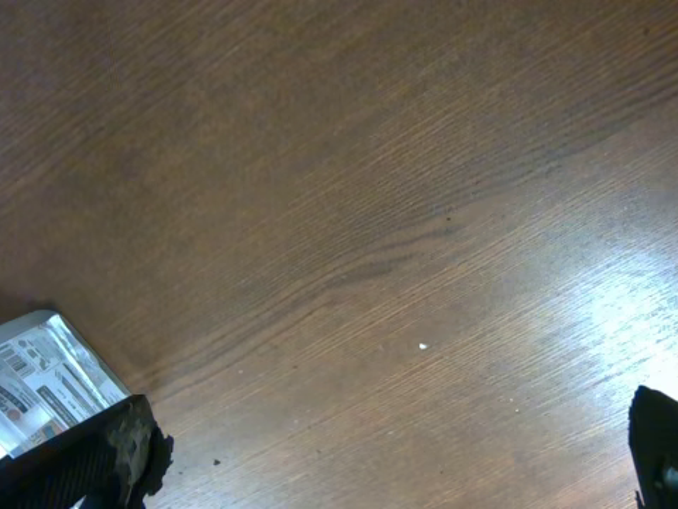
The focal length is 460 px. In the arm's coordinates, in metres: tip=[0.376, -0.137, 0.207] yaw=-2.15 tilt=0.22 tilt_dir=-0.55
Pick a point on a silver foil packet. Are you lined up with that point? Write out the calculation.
Silver foil packet: pixel (2, 393)
Going straight down, the gripper lands at: (378, 238)
Gap right in the image ≈ -0.211 m
Gap up in the image ≈ -0.079 m
Image right, in the arm's axes = (cos(yaw), sin(yaw)) = (cos(-2.15), sin(-2.15)) = (-0.547, -0.837)
Image up, in the arm's axes = (-sin(yaw), cos(yaw)) = (0.837, -0.547)
Move = gap right · image right + gap up · image up = -0.211 · (-0.547, -0.837) + (-0.079) · (0.837, -0.547) = (0.049, 0.220) m
Goal = tip + move = (0.376, -0.137) + (0.049, 0.220) = (0.425, 0.083) m
Length of the move = √(0.049² + 0.220²) = 0.225 m
Lined up (within 0.02 m)? 0.225 ≥ 0.02, so no
